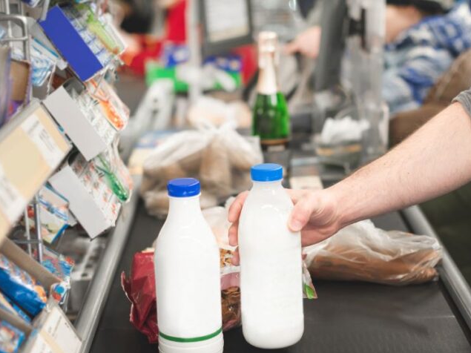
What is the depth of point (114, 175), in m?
1.575
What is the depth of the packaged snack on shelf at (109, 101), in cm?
156.4
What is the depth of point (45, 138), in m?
0.946
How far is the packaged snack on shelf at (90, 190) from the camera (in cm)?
135.3
